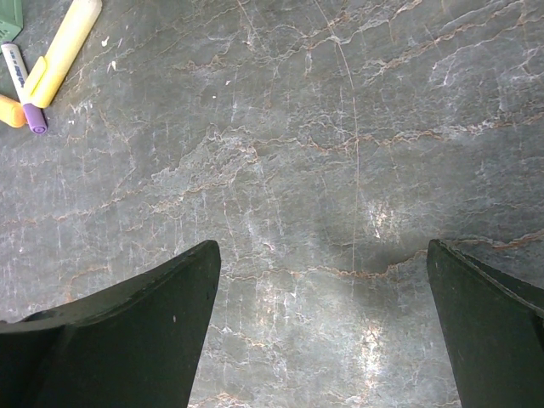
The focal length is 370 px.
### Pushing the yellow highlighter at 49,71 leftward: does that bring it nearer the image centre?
No

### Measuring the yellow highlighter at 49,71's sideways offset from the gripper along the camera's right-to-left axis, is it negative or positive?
Positive

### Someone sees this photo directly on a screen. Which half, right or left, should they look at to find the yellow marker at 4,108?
Left

